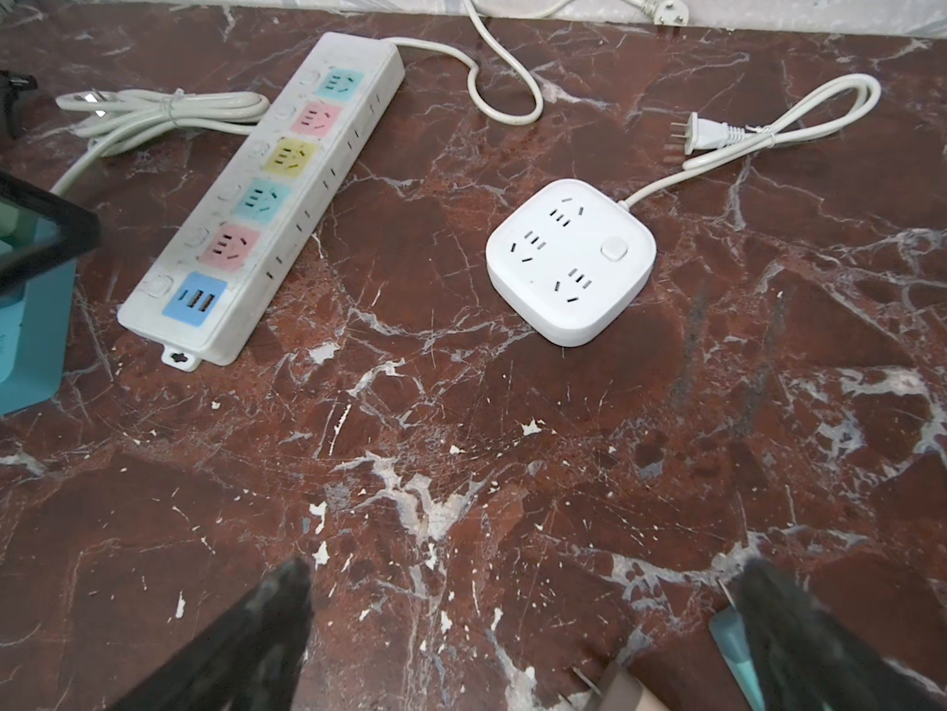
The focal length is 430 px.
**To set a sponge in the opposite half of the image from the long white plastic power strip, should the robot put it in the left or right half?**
right

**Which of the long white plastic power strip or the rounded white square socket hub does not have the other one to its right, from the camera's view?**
the rounded white square socket hub

